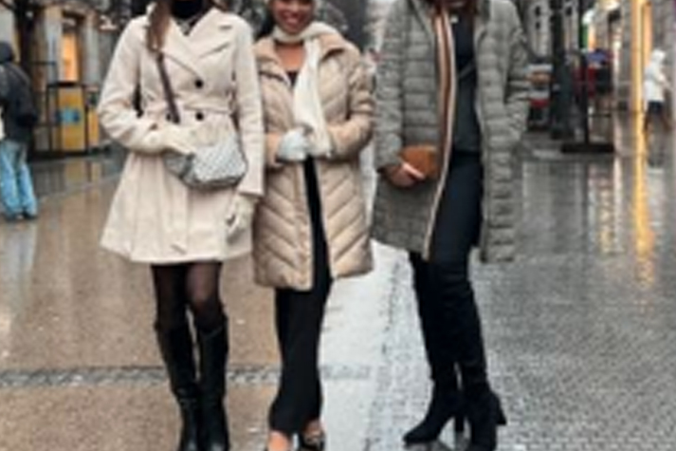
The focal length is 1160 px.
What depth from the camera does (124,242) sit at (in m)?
4.02

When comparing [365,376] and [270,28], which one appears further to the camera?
[365,376]

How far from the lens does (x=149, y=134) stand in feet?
12.7

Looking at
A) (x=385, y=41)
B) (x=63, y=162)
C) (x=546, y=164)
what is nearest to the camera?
(x=385, y=41)

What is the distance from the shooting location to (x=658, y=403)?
4701mm

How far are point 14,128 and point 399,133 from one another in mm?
7912

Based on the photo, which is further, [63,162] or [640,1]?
[640,1]

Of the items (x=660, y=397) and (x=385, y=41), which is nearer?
(x=385, y=41)

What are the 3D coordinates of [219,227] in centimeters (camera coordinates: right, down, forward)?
(-40, 0, 395)

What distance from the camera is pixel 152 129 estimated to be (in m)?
3.89

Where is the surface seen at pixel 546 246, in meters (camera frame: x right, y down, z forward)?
(1.62, 0.16, 8.98)

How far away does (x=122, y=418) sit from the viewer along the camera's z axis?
477 centimetres

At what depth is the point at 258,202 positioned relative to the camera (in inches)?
160

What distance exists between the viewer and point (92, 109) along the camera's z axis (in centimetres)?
2299

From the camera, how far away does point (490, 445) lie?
4.08 meters

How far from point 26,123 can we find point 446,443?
25.9ft

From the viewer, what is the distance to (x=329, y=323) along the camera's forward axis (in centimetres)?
654

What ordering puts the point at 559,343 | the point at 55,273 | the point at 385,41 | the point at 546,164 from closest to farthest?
1. the point at 385,41
2. the point at 559,343
3. the point at 55,273
4. the point at 546,164

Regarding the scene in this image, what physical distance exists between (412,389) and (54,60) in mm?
29450

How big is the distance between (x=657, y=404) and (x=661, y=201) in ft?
24.0

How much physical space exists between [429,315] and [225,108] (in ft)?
3.43

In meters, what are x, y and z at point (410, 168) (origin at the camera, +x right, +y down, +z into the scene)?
(0.24, -0.19, 3.91)

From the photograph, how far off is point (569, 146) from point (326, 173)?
14.8m
